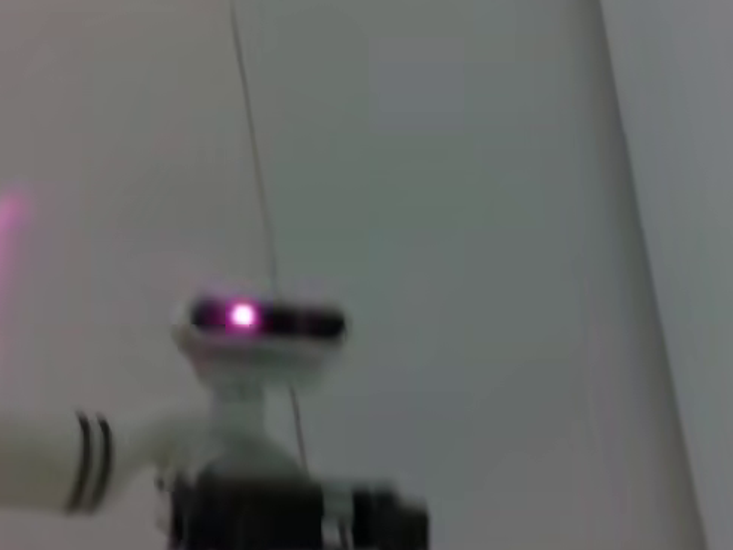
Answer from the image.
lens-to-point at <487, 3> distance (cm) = 85.8
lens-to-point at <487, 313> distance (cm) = 83.0
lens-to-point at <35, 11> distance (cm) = 79.6
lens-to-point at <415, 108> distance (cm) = 84.0
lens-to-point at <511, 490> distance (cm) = 81.7
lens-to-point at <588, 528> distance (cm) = 82.4
